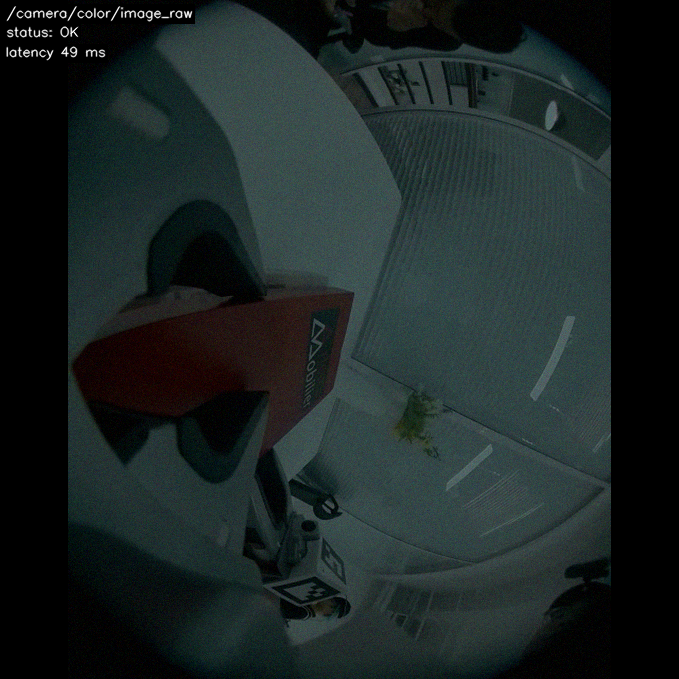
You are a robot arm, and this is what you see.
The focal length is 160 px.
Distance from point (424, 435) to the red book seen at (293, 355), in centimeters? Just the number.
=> 37.3
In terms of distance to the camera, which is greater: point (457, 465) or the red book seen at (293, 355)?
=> point (457, 465)
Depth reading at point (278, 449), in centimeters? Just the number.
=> 40.6
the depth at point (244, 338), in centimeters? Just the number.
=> 9.6
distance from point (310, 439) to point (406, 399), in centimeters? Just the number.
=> 44.5
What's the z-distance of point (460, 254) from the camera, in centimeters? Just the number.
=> 35.4
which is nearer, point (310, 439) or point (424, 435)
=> point (424, 435)
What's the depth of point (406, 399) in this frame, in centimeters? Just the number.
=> 40.2
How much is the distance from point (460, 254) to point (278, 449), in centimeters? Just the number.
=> 77.0
